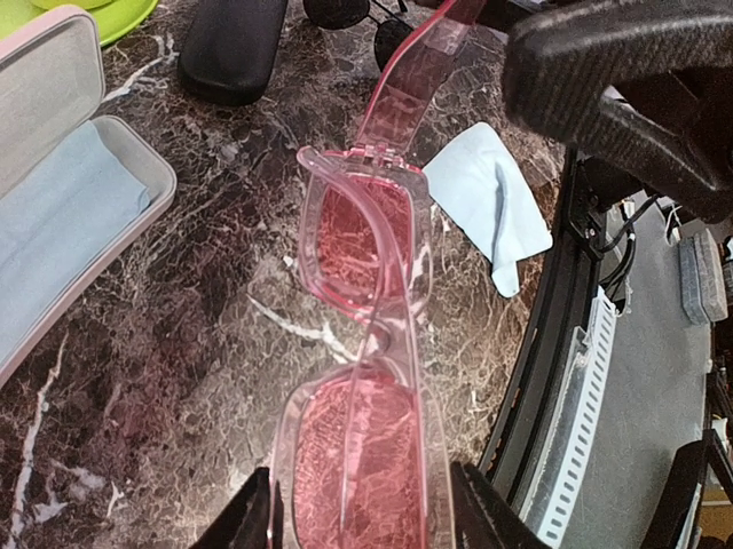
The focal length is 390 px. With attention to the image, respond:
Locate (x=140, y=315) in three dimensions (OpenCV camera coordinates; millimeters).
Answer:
(-105, 19, 171)

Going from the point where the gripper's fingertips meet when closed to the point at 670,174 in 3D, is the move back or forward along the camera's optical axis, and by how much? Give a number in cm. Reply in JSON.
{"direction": "back", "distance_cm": 3.3}

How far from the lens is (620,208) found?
429 millimetres

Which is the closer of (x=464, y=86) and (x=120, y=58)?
(x=120, y=58)

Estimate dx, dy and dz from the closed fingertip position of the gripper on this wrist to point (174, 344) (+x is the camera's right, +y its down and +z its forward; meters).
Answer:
(-0.091, -0.021, 0.083)

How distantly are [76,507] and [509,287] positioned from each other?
1.020 ft

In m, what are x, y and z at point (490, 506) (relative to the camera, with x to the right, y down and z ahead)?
(0.028, 0.049, 0.070)

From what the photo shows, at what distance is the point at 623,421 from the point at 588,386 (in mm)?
83

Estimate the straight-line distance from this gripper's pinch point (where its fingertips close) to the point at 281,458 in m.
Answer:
0.10

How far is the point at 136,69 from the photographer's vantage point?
0.669 feet

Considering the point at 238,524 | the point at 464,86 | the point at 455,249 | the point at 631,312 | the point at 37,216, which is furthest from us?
the point at 631,312

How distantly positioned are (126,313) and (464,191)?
25.1 cm

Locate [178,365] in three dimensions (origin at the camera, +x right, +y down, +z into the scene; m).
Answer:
(-0.086, 0.043, 0.173)

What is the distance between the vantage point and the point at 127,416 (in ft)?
0.51

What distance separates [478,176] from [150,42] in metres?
0.28

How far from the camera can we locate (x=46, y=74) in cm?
12.4

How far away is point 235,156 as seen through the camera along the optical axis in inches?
8.64

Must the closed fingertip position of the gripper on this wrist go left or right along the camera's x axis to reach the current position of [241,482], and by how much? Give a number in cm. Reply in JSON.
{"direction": "left", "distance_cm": 5.9}

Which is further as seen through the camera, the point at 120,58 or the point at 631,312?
the point at 631,312

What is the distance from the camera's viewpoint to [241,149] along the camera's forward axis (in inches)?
8.76

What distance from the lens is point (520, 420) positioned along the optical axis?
0.26 metres

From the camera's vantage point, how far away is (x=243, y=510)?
7.2 centimetres

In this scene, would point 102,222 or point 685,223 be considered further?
point 685,223

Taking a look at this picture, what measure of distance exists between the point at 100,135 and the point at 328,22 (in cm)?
20.4

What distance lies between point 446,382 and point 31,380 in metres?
0.23

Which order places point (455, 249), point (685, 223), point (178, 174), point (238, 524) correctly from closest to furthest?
point (238, 524) < point (178, 174) < point (455, 249) < point (685, 223)

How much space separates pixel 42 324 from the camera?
0.14 meters
